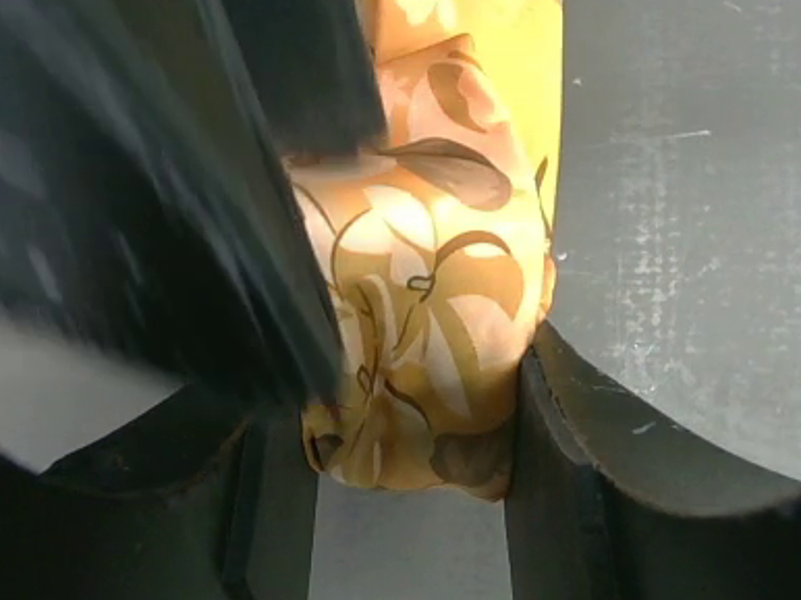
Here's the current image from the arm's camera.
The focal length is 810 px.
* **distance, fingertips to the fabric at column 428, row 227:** 4.0 cm
